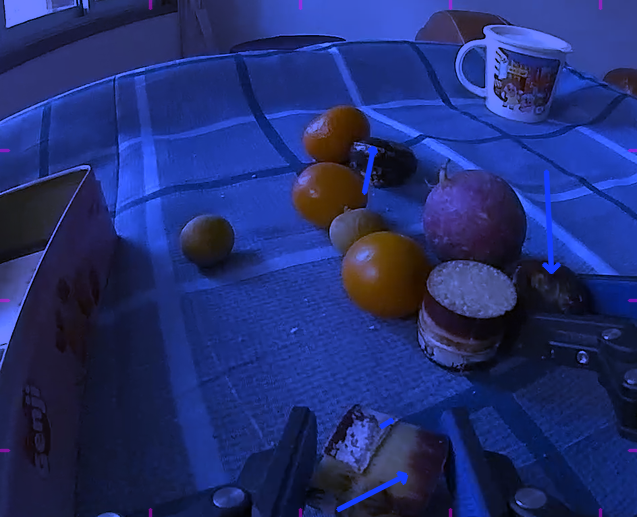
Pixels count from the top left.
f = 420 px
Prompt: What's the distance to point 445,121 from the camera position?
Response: The camera is 37.6cm from point 445,121.

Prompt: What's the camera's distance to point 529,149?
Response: Maybe 33.5cm.

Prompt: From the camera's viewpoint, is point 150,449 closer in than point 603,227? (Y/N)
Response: Y

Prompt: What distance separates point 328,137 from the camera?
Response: 27.4cm from the camera.

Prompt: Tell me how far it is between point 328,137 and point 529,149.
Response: It comes to 19.3cm.

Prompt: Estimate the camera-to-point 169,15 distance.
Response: Maybe 193.1cm.

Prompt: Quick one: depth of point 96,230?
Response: About 19.7cm from the camera.

